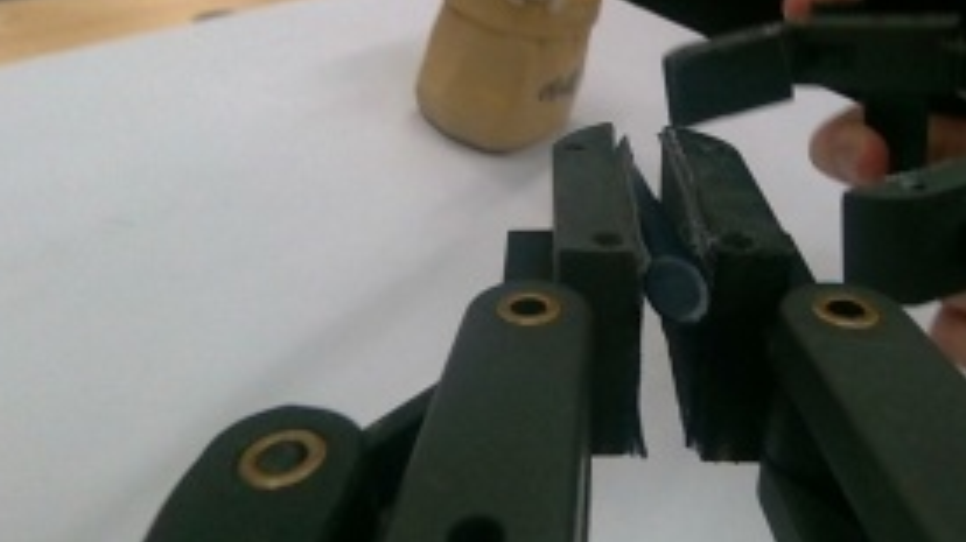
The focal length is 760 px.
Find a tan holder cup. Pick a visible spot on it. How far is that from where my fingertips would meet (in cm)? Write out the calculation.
Where the fingertips would meet: pixel (630, 198), depth ≈ 11.2 cm
Tan holder cup: pixel (505, 54), depth ≈ 33.4 cm
Forward = object depth − fingertip depth = 33.4 − 11.2 = 22.2 cm
Right of the fingertips ≈ -3.5 cm
Down from the fingertips ≈ -6.0 cm
Total distance = √(forward² + right² + down²) = √(22.2² + (-3.5)² + (-6.0)²) = 23.3 cm
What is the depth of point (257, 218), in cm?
28.5
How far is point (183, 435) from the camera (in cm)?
20.7
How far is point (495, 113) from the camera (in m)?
0.346
